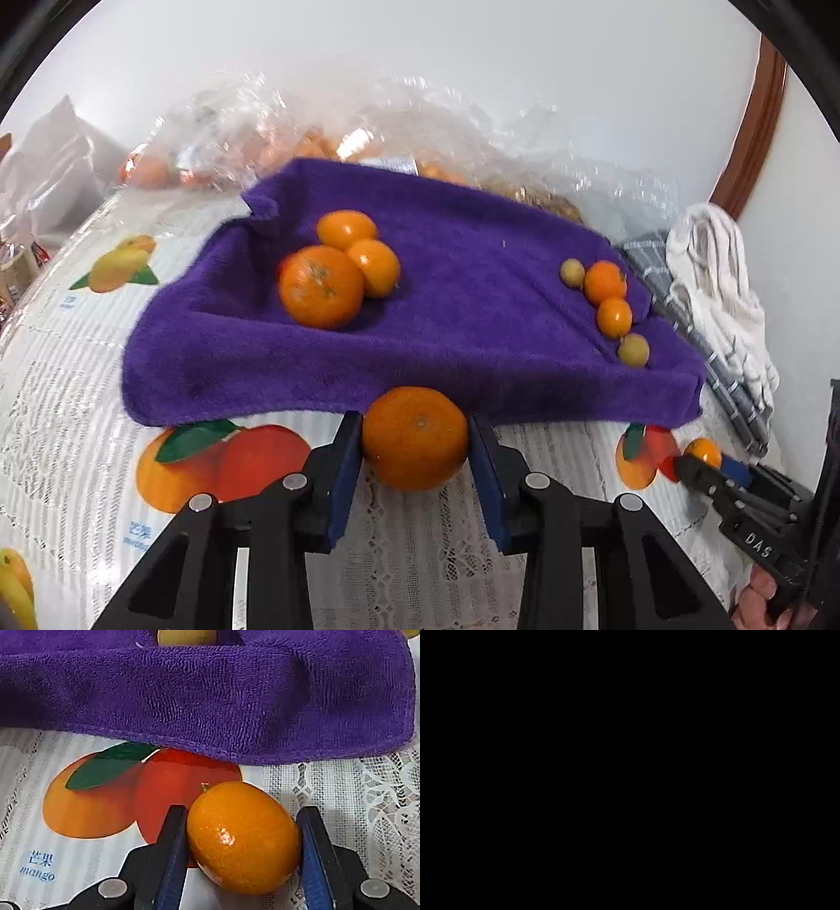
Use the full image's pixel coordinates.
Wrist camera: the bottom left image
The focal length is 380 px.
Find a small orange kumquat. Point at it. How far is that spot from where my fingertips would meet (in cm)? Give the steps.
Where the fingertips would meet: pixel (246, 825), depth ≈ 12.9 cm
Small orange kumquat: pixel (244, 839), depth ≈ 9.7 cm
Ahead = object depth - fingertip depth = 9.7 - 12.9 = -3.2 cm
Right of the fingertips ≈ -0.1 cm
Down from the fingertips ≈ -0.5 cm
Distance = √(ahead² + right² + down²) = √((-3.2)² + (-0.1)² + (-0.5)²) = 3.2 cm
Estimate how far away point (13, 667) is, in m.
0.146
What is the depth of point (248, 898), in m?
0.112
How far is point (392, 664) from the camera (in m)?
0.139
